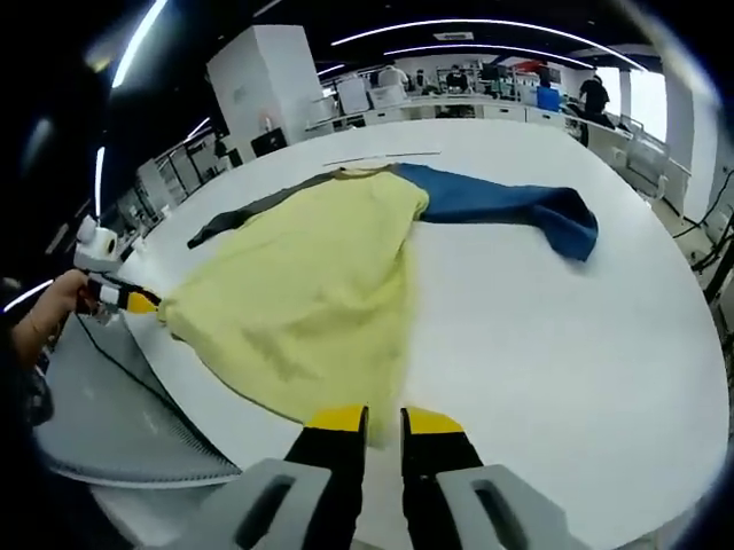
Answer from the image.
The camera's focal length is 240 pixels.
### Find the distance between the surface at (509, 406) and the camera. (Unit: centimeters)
11.9 cm

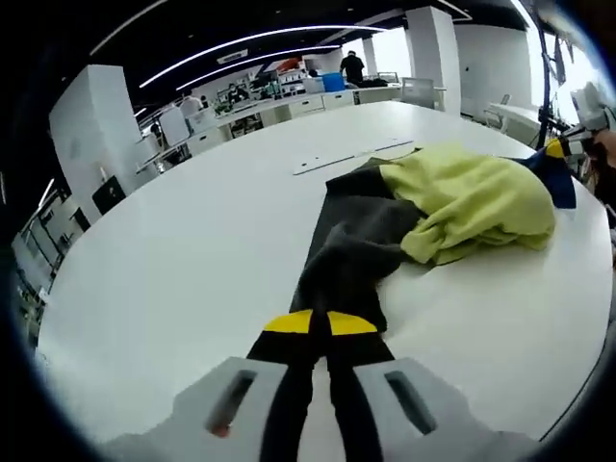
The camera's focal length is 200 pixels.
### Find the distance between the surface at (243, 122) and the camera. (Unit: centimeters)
401.3 cm

